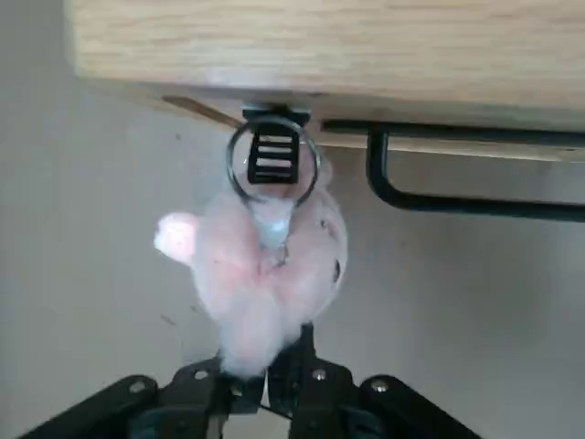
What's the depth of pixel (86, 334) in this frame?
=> 0.437 m
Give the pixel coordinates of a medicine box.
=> Not in the image
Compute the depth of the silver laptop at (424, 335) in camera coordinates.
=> Not in frame
